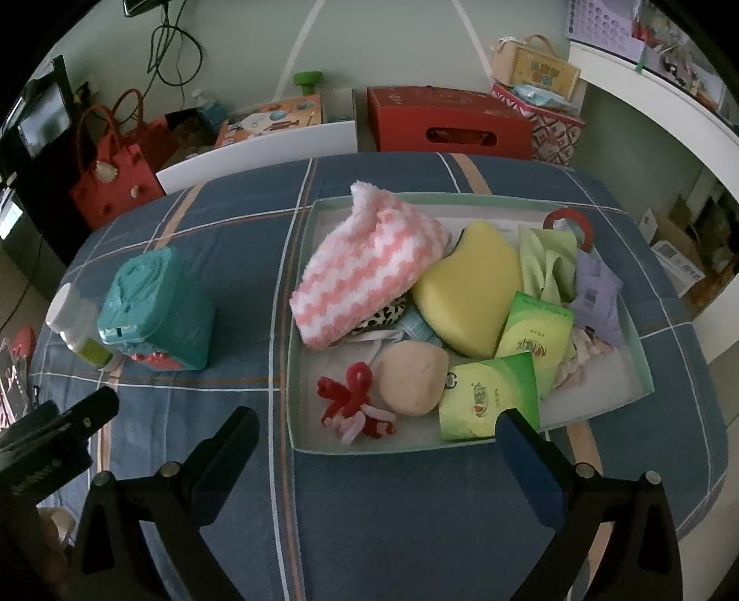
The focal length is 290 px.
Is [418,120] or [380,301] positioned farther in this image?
[418,120]

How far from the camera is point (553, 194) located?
32.2cm

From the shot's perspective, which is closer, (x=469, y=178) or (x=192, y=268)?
(x=192, y=268)

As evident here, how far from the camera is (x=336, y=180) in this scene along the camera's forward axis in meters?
0.338

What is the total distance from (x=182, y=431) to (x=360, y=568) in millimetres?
169

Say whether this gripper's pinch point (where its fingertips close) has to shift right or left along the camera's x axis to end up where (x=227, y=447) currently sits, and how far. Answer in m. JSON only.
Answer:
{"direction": "left", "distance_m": 0.048}

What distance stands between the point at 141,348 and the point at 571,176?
2.045 ft

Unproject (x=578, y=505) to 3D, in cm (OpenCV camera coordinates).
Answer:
(5.2, 4.6, 4.7)

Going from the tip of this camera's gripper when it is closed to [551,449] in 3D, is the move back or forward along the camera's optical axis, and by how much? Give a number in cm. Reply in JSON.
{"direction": "back", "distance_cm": 5.8}

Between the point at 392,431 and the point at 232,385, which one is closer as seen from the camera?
the point at 392,431

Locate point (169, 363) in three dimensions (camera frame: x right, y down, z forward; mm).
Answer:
(-167, 30, 187)

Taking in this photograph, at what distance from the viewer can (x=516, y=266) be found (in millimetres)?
201

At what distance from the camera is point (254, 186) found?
1.146 ft

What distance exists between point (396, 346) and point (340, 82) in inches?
28.34

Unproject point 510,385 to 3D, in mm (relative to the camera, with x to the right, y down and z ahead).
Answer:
(79, 35, 149)

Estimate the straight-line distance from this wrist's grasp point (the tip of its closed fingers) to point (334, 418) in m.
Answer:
0.046

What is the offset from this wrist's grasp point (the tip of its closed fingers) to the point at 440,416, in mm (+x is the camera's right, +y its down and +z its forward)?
(39, 19, 36)

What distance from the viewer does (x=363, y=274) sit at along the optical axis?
17.3 centimetres

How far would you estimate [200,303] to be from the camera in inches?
8.09

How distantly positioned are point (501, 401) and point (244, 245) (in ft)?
0.942

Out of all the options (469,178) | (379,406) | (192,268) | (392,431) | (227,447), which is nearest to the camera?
(227,447)

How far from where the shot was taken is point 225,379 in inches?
8.07

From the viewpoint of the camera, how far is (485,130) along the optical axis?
434 mm

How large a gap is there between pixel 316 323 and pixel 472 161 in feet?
1.208

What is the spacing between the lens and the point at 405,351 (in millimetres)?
176

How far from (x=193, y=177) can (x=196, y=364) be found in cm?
42.5

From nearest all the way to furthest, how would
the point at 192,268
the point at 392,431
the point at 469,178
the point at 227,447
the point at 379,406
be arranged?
the point at 227,447 → the point at 392,431 → the point at 379,406 → the point at 192,268 → the point at 469,178
